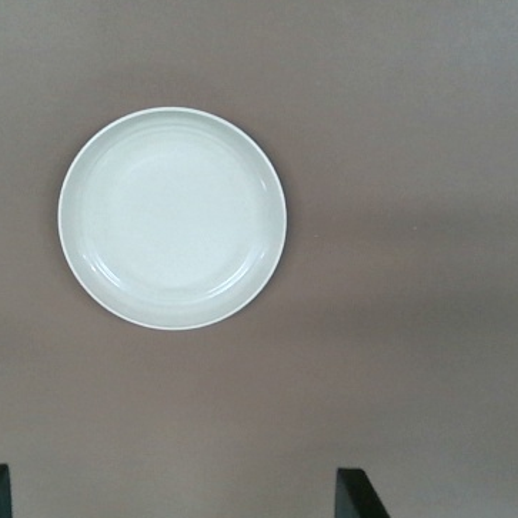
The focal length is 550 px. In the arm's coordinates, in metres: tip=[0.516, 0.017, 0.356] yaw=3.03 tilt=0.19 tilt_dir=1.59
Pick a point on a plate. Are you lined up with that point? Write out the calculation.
Plate: at (174, 213)
Where the gripper would land: (189, 229)
Gap right in the image ≈ -0.012 m
Gap up in the image ≈ 0.015 m
Image right, in the arm's axes = (cos(yaw), sin(yaw)) = (cos(3.03), sin(3.03)) = (-0.994, 0.111)
Image up, in the arm's axes = (-sin(yaw), cos(yaw)) = (-0.111, -0.994)
Move = gap right * image right + gap up * image up = -0.012 * (-0.994, 0.111) + 0.015 * (-0.111, -0.994) = (0.010, -0.016) m
Goal = tip + move = (0.516, 0.017) + (0.010, -0.016) = (0.526, 0.001) m
Length of the move = sqrt(0.010^2 + (-0.016)^2) = 0.019 m
Lined up (within 0.02 m)? 0.019 < 0.02, so yes
